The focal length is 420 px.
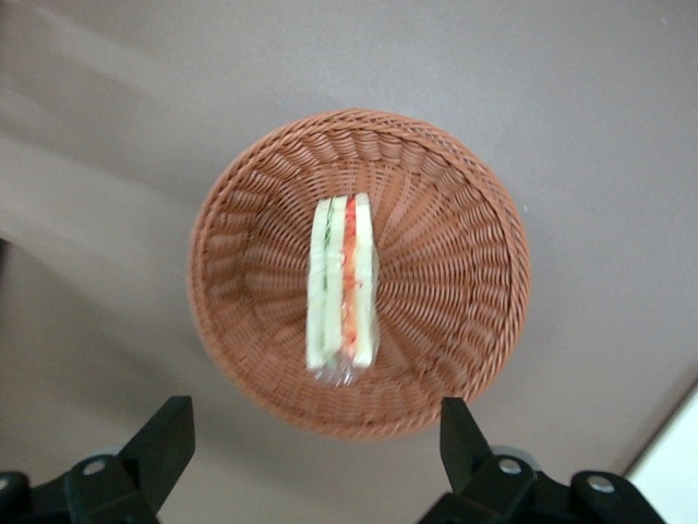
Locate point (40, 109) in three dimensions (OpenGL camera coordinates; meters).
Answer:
(-0.291, 0.148, -0.393)

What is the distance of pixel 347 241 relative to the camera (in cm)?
33.7

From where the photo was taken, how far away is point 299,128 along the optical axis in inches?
13.07

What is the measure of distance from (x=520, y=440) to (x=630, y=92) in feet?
1.160

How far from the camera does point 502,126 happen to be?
0.373m

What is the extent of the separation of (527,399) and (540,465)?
84mm

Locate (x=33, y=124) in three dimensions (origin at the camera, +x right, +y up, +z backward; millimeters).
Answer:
(-301, 135, -397)

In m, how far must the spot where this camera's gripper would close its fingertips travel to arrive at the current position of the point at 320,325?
0.146

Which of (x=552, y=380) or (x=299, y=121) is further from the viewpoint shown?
(x=552, y=380)

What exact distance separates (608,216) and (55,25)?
0.527m

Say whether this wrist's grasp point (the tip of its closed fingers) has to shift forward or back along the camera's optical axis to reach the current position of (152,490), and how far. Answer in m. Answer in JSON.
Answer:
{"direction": "back", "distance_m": 0.046}

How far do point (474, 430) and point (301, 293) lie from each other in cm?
29.9

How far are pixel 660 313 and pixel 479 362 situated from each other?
192 millimetres

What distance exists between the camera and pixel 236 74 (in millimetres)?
375

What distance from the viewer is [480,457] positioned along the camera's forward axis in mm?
112

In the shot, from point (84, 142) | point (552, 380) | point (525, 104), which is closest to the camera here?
point (525, 104)

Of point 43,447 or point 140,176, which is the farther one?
point 43,447

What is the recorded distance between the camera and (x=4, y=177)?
41.2cm

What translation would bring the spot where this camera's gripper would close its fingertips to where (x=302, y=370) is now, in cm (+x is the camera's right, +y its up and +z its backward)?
(-3.7, -5.0, -25.9)

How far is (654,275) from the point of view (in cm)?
40.0

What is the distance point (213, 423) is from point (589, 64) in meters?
0.509

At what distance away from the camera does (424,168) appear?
362mm

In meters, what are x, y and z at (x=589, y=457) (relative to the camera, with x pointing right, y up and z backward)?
(0.256, -0.205, -0.453)

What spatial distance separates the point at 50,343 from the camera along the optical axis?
1.497 ft

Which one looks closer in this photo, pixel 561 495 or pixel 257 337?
pixel 561 495

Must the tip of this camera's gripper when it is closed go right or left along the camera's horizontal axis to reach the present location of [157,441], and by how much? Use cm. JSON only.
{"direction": "left", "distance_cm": 4.4}

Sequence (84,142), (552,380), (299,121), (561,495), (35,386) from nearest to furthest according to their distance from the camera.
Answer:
(561,495) < (299,121) < (84,142) < (552,380) < (35,386)
